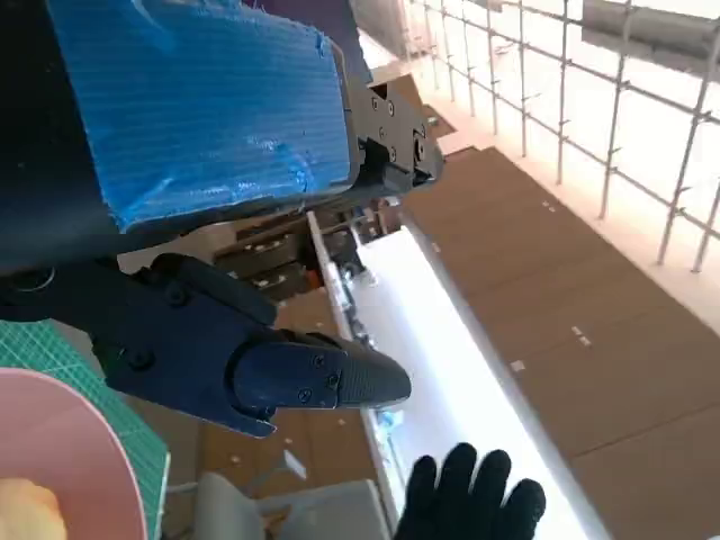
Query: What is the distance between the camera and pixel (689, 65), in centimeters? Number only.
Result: 267.2
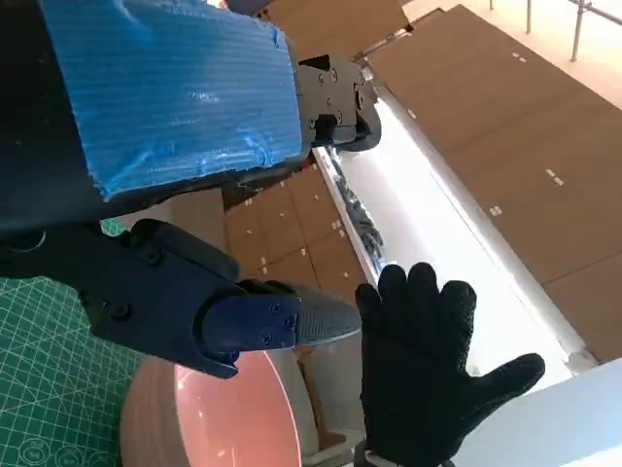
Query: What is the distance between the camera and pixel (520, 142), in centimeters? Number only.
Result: 219.3
